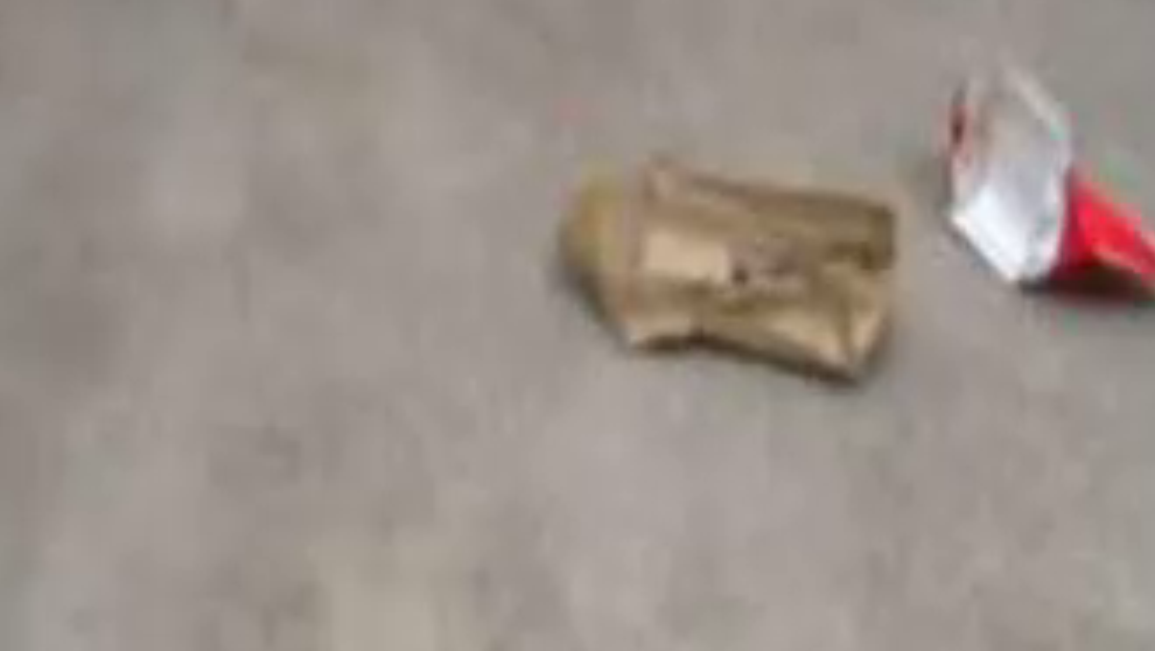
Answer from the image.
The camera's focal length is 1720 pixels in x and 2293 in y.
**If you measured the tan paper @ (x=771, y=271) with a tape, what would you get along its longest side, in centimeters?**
17.8

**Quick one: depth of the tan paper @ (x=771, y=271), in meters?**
0.929

